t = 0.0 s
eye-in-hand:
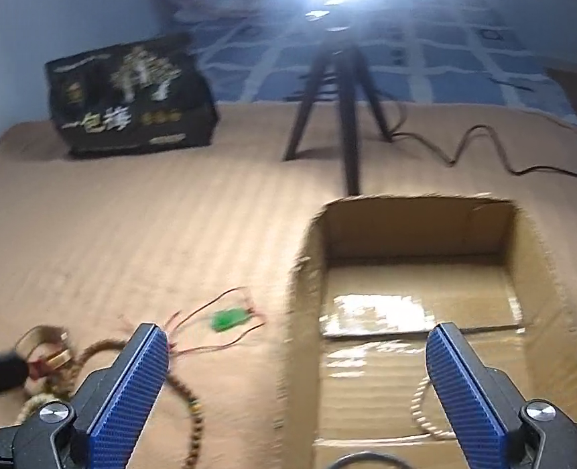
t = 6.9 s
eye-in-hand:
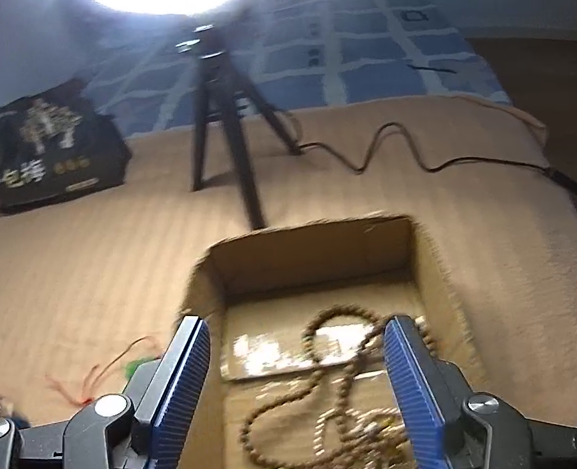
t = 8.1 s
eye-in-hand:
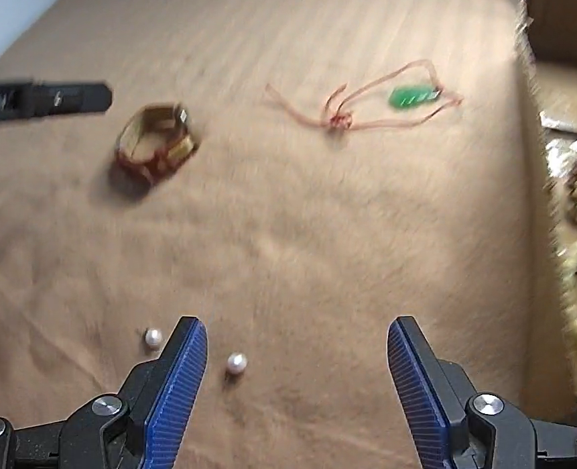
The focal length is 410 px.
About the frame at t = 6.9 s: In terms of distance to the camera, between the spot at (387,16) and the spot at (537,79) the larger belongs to the spot at (537,79).
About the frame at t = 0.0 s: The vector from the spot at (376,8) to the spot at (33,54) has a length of 34.1 in.
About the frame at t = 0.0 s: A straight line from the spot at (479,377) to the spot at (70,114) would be 23.1 in long.
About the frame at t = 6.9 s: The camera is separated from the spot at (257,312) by 12.9 in.
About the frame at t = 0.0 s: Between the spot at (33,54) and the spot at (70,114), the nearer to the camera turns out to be the spot at (70,114).
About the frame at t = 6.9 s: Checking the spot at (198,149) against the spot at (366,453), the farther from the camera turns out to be the spot at (198,149).
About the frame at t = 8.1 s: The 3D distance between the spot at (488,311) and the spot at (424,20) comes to 9.6 in.
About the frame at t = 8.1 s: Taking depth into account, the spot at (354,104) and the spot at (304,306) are 5.4 in apart.
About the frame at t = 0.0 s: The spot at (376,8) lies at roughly 38.8 in from the camera.
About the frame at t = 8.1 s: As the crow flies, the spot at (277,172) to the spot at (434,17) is 7.8 in.
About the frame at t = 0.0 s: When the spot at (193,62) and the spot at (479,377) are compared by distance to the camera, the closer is the spot at (479,377).
